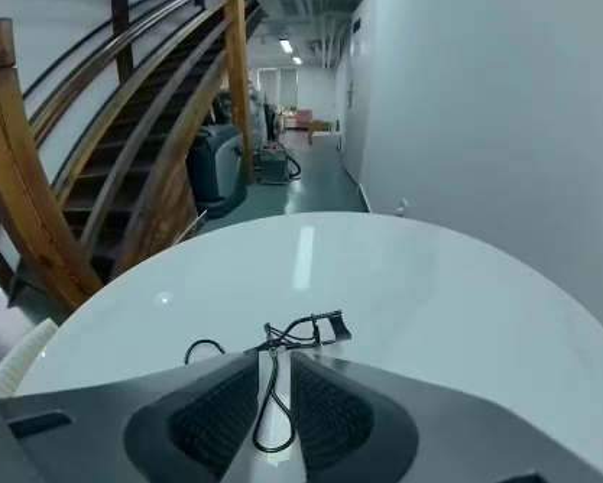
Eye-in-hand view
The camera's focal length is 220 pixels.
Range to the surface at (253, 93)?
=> about 218.0 centimeters
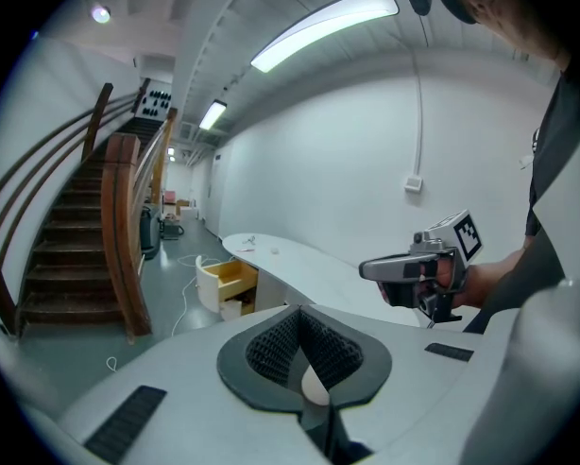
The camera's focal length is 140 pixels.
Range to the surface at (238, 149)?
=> about 230.7 centimeters
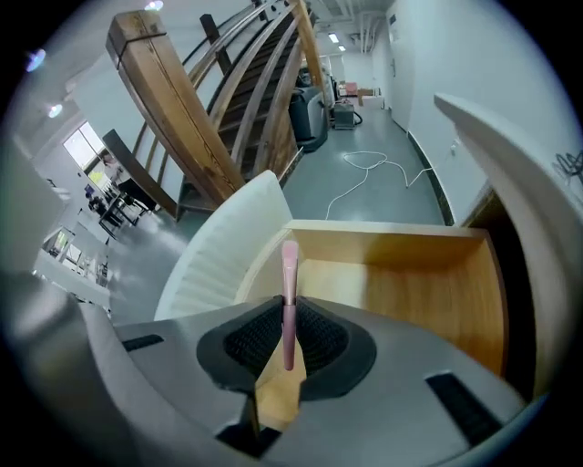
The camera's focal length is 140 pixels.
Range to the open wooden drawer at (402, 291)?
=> about 18.3 centimeters
